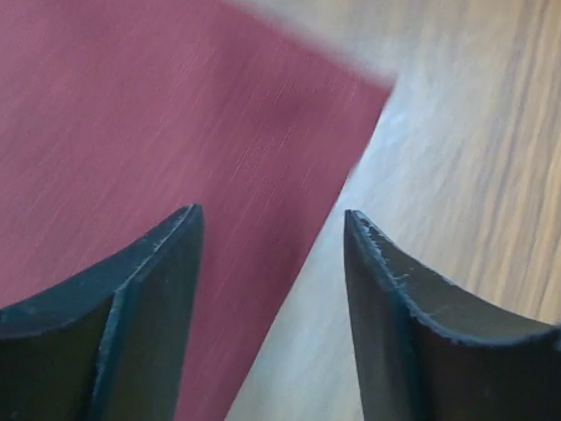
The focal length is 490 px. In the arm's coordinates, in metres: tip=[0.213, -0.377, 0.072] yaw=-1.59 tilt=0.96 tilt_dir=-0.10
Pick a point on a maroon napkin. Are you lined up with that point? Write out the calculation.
Maroon napkin: at (81, 91)
Spot straight below the gripper: (261, 212)
Gap right in the picture ~ -0.073 m
Gap up in the picture ~ 0.049 m
Picture right, in the arm's axes = (cos(yaw), sin(yaw)) = (cos(-1.59), sin(-1.59)) = (-0.019, -1.000)
Picture up, in the arm's axes = (-sin(yaw), cos(yaw)) = (1.000, -0.019)
Move = gap right * picture right + gap up * picture up = -0.073 * (-0.019, -1.000) + 0.049 * (1.000, -0.019) = (0.050, 0.072) m
Target = tip + move = (0.213, -0.377) + (0.050, 0.072) = (0.263, -0.305) m
Distance to move = sqrt(0.050**2 + 0.072**2) = 0.088 m
Lined up (within 0.02 m)? 0.088 >= 0.02, so no
